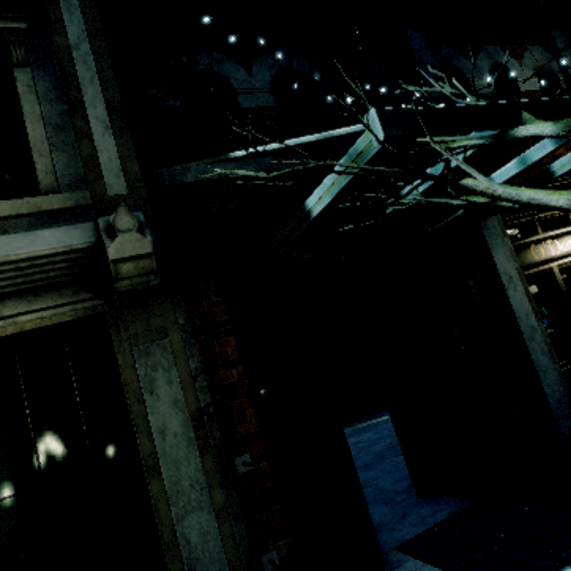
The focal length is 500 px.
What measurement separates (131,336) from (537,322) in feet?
15.2

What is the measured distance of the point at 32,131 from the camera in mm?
4679

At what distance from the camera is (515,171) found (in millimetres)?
4062

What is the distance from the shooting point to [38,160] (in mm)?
4636

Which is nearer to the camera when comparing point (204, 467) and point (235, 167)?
point (204, 467)

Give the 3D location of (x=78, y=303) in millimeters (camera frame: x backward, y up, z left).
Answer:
(-4234, -119, 1575)

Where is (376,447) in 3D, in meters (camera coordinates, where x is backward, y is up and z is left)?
(-10.71, -3.37, -1.97)

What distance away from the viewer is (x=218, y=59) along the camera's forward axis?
5710mm

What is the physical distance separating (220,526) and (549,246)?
18.3 feet

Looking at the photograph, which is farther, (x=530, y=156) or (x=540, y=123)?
(x=530, y=156)

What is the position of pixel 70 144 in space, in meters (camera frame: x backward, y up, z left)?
(-4.78, 1.29, 1.89)

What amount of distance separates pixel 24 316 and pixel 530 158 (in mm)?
4144

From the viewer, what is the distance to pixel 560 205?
2.21 meters

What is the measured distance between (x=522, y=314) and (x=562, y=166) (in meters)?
2.09

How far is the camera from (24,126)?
4.70 m

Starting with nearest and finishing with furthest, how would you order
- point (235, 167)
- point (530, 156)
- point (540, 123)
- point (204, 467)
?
point (540, 123) → point (530, 156) → point (204, 467) → point (235, 167)

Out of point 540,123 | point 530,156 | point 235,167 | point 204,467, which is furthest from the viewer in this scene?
point 235,167

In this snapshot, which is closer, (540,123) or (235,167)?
(540,123)

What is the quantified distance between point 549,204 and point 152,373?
3333 mm

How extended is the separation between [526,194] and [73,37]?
4417 millimetres

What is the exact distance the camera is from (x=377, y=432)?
12.3m

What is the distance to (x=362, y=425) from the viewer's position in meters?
14.4

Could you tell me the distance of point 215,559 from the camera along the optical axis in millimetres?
4181
